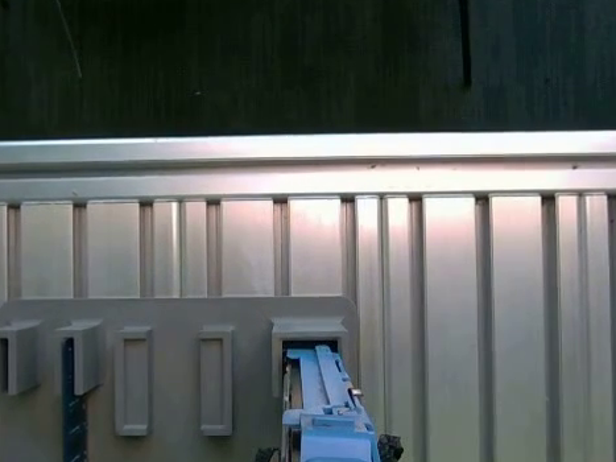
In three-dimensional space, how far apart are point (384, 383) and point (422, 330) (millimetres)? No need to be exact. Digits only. 38
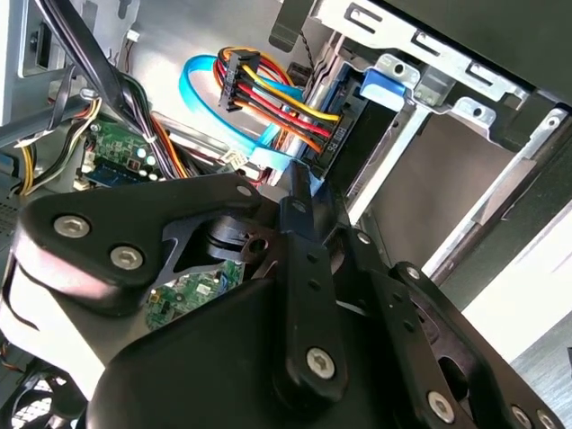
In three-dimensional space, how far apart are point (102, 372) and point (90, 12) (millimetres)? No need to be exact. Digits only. 238
